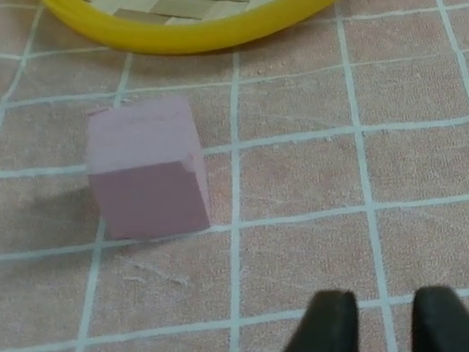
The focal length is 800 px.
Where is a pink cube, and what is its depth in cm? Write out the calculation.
Pixel: (147, 172)
Edges: (135, 104), (157, 237)
Apparent span = √((157 - 135)² + (237 - 104)²) = 135 px
Real span ≈ 4.7 cm
Distance from the camera = focal length × real span / apparent span = 800 × 4.7 / 135 = 27.9 cm
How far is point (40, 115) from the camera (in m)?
0.34
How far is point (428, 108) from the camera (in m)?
0.32
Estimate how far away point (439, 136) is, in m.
0.31
